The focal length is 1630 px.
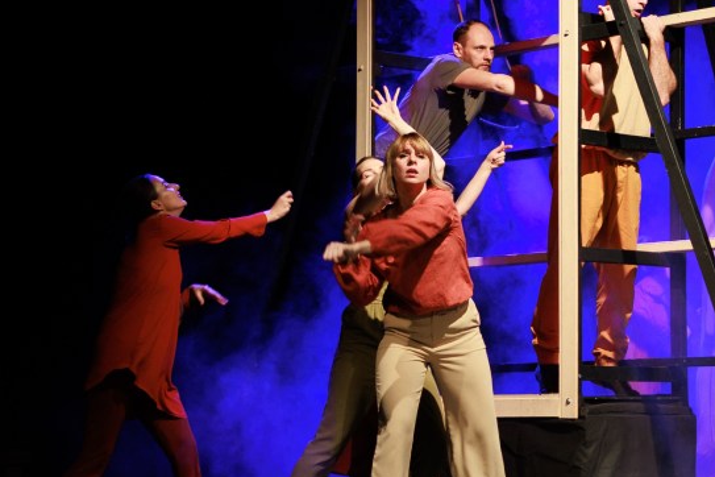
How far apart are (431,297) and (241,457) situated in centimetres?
267

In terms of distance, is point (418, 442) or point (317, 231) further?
point (317, 231)

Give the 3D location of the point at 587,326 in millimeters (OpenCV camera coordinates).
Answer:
(1086, 413, 7670)

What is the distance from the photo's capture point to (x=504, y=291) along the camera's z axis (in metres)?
8.40

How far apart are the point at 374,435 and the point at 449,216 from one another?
118 cm

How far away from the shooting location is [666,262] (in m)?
7.15

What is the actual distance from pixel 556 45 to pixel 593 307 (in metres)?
1.22

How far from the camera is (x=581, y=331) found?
6704 mm

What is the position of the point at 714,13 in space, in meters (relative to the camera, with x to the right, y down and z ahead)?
(1.44, -0.91, 6.55)

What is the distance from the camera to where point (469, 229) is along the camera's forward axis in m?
8.25

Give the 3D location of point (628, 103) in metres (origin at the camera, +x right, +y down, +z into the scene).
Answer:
(1.18, -0.59, 7.07)

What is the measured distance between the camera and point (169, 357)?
23.0 ft

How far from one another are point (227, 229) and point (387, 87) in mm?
1250

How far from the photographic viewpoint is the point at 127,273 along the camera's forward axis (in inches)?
280

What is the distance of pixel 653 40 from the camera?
692 centimetres

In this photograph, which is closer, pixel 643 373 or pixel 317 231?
pixel 643 373

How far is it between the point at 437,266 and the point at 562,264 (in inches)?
24.4

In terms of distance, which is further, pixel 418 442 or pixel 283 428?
pixel 283 428

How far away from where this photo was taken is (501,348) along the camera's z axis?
8358 mm

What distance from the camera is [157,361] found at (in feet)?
22.8

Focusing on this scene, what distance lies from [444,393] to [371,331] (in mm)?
487
